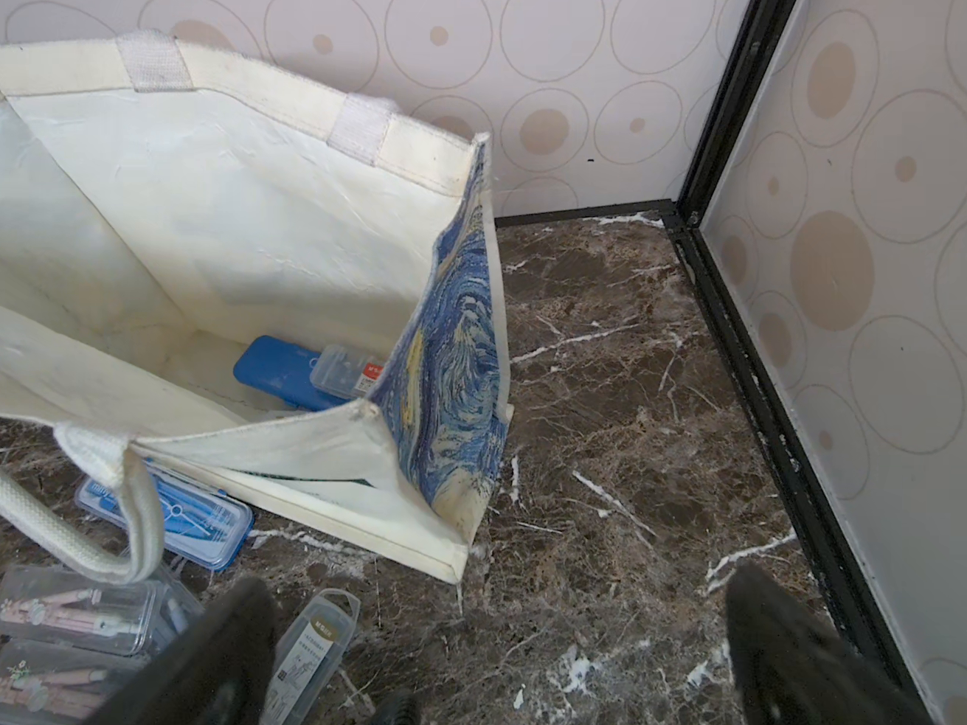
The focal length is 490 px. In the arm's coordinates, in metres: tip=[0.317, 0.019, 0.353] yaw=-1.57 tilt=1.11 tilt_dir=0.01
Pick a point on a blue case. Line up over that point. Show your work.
Blue case: at (284, 370)
Spot straight below the gripper: (507, 687)
Offset right in the image ≈ -0.212 m
Offset up in the image ≈ 0.226 m
Image right, in the arm's axes = (cos(yaw), sin(yaw)) = (cos(-1.57), sin(-1.57)) = (0.001, -1.000)
Image up, in the arm's axes = (-sin(yaw), cos(yaw)) = (1.000, 0.001)
Move = offset right × image right + offset up × image up = -0.212 × (0.001, -1.000) + 0.226 × (1.000, 0.001) = (0.226, 0.212) m
New position = tip + move = (0.317, 0.019) + (0.226, 0.212) = (0.543, 0.231) m
Length of the move = √(0.226² + 0.212²) = 0.310 m
Lined up already (within 0.02 m)? 0.310 ≥ 0.02, so no
